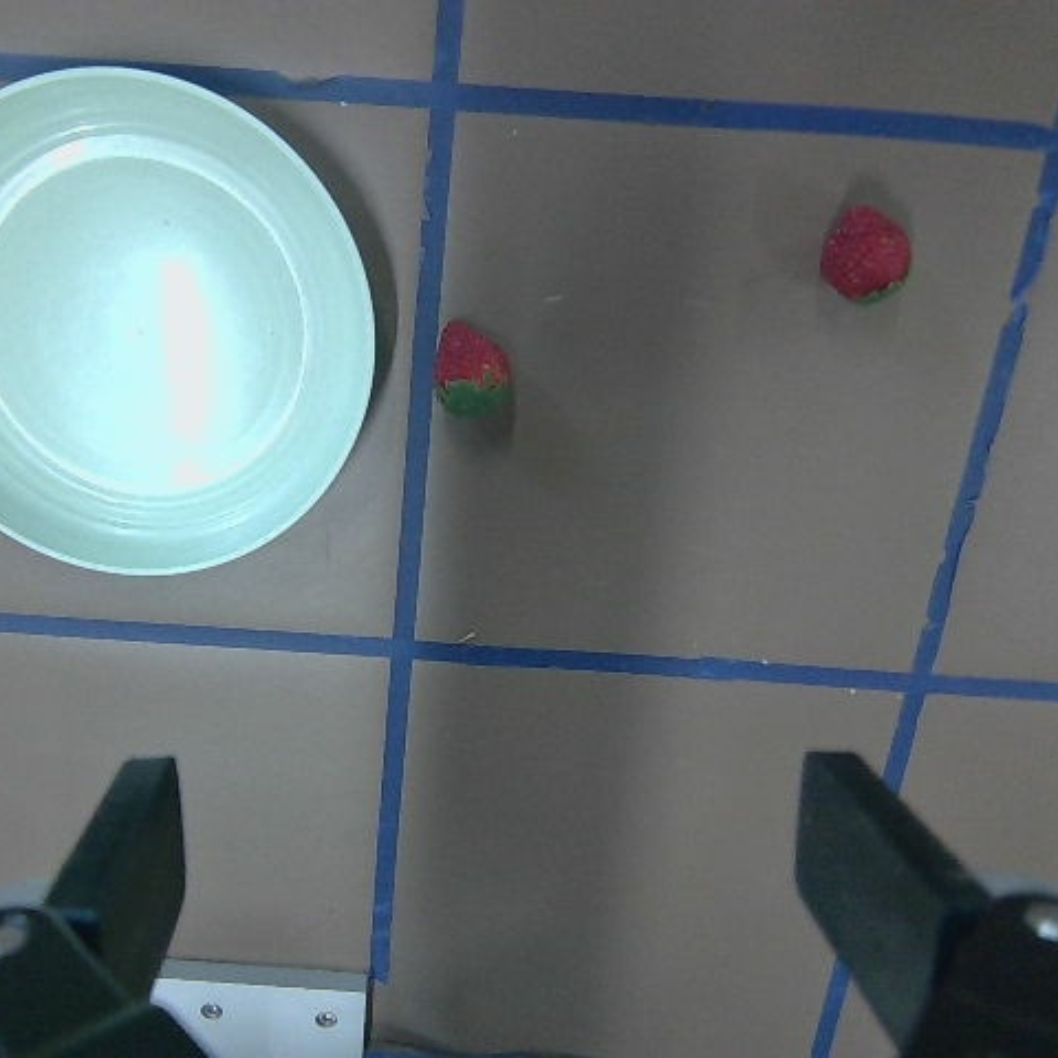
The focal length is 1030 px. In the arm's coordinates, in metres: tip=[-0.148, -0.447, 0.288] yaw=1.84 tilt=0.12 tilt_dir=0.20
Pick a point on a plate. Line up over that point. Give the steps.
Plate: pixel (124, 303)
Where the gripper would land: (462, 412)
Gap right in the image ≈ -0.137 m
Gap up in the image ≈ 0.043 m
Image right, in the arm's axes = (cos(yaw), sin(yaw)) = (cos(1.84), sin(1.84)) = (-0.266, 0.964)
Image up, in the arm's axes = (-sin(yaw), cos(yaw)) = (-0.964, -0.266)
Move = gap right × image right + gap up × image up = -0.137 × (-0.266, 0.964) + 0.043 × (-0.964, -0.266) = (-0.005, -0.144) m
New position = tip + move = (-0.148, -0.447) + (-0.005, -0.144) = (-0.153, -0.591) m
Distance to move = √((-0.005)² + (-0.144)²) = 0.144 m
Already lined up (within 0.02 m)? 0.144 ≥ 0.02, so no
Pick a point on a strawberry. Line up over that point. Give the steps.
Strawberry: pixel (865, 265)
Where the gripper would land: (462, 412)
Gap right in the image ≈ 0.150 m
Gap up in the image ≈ 0.054 m
Image right, in the arm's axes = (cos(yaw), sin(yaw)) = (cos(1.84), sin(1.84)) = (-0.266, 0.964)
Image up, in the arm's axes = (-sin(yaw), cos(yaw)) = (-0.964, -0.266)
Move = gap right × image right + gap up × image up = 0.150 × (-0.266, 0.964) + 0.054 × (-0.964, -0.266) = (-0.092, 0.130) m
New position = tip + move = (-0.148, -0.447) + (-0.092, 0.130) = (-0.240, -0.317) m
Distance to move = √((-0.092)² + 0.130²) = 0.159 m
Already lined up (within 0.02 m)? 0.159 ≥ 0.02, so no
